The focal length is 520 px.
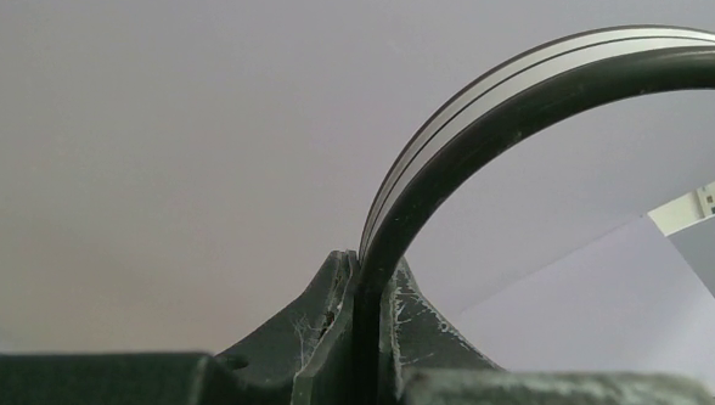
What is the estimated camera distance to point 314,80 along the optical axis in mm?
577

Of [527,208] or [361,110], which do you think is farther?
[527,208]

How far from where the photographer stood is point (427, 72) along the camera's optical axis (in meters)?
0.604

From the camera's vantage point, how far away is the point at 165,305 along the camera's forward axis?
0.784 meters

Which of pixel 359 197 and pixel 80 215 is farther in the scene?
pixel 359 197

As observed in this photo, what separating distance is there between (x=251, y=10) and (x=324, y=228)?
0.334 m

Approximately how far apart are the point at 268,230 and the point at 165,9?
32.5cm

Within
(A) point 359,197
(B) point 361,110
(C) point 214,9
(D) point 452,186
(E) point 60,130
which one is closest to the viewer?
(D) point 452,186

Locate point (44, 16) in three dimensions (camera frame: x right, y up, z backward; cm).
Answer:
(-27.5, 16.4, -47.1)

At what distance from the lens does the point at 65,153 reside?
0.570 metres

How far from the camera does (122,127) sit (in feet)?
1.843

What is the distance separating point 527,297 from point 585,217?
0.190 metres

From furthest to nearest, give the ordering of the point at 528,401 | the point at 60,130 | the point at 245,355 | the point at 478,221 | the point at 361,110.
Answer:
the point at 478,221 → the point at 361,110 → the point at 60,130 → the point at 245,355 → the point at 528,401

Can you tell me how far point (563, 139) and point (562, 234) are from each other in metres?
0.234

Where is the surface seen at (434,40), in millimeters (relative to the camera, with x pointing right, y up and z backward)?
(88, 183, -577)

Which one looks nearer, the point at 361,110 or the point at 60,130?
the point at 60,130

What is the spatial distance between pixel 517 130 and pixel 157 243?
26.21 inches

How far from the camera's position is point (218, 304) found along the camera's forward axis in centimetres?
81.2

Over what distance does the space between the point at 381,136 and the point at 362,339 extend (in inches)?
22.47

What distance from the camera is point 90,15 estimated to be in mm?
479

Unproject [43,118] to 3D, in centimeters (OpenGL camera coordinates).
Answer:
(-31.0, 8.4, -53.7)

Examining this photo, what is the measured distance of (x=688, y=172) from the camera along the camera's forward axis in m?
0.895

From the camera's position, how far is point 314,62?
1.842ft
